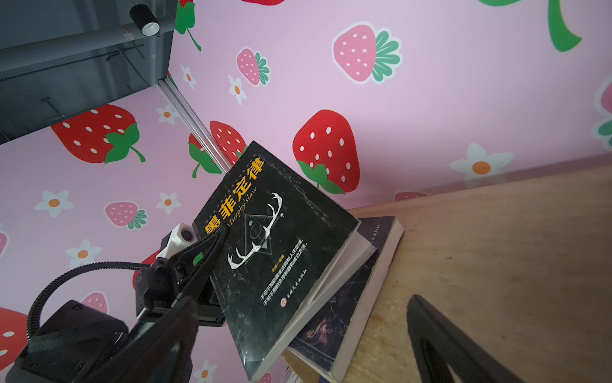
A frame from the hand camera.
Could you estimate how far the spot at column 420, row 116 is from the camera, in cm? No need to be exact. Approx. 29 centimetres.
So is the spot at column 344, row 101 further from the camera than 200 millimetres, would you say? Yep.
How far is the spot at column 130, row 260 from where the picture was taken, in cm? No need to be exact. Approx. 58 centimetres.
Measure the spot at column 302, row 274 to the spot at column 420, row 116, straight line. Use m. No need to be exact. Approx. 0.25 metres.
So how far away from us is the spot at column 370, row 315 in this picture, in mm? Approx. 178 millimetres.
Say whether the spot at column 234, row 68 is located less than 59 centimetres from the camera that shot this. Yep.
